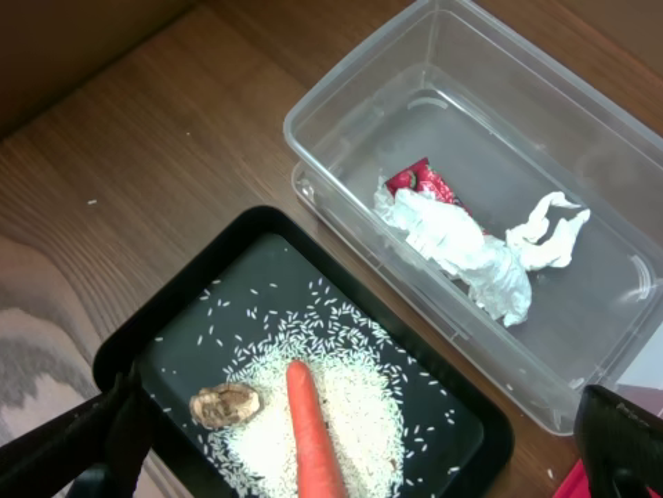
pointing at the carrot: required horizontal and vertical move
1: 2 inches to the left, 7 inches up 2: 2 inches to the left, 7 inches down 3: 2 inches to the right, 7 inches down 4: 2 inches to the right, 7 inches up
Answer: 2
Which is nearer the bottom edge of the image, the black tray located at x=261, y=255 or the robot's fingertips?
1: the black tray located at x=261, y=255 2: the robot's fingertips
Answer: 2
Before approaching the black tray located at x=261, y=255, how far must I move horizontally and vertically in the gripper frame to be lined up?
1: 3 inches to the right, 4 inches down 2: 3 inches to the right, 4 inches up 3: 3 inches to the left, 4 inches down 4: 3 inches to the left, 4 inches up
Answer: 3
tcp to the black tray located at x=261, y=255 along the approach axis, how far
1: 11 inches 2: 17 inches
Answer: 1
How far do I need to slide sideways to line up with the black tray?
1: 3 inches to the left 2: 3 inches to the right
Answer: 1
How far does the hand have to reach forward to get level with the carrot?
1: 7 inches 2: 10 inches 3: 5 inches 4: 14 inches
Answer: 1
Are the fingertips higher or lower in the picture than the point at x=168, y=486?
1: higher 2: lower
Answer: 1
